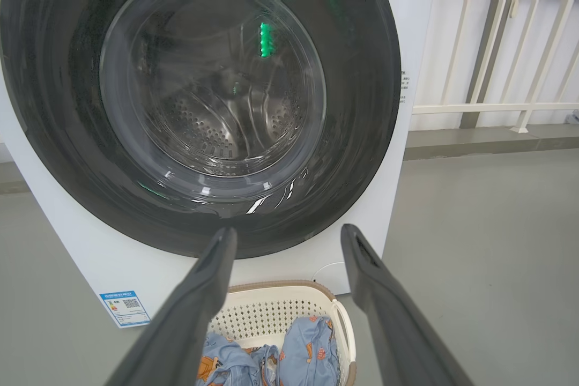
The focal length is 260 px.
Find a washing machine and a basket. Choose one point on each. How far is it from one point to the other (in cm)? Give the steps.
Washing machine: at (198, 116), depth ≈ 39.1 cm
Basket: at (257, 314), depth ≈ 51.0 cm
Difference across the image ≈ 36.0 cm
Depth difference = 51.0 - 39.1 = 11.9 cm
Straight-line distance = sqrt(difference across the image^2 + depth difference^2) = sqrt(36.0^2 + 11.9^2) = 37.9 cm
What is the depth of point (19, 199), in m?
1.048
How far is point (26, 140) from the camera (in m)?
0.326
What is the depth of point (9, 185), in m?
1.047
